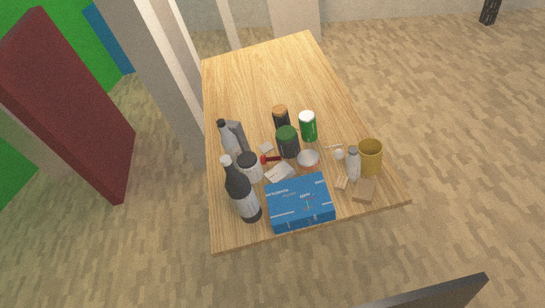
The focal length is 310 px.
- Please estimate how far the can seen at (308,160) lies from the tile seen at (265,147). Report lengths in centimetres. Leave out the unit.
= 20.7
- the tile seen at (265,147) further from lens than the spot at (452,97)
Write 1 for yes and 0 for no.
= 0
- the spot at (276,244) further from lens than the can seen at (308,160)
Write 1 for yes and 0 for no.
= 1
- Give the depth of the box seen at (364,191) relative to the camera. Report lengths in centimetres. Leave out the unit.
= 100.4
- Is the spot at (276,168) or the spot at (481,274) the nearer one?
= spot at (481,274)
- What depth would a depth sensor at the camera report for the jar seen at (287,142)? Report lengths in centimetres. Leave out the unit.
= 112.6
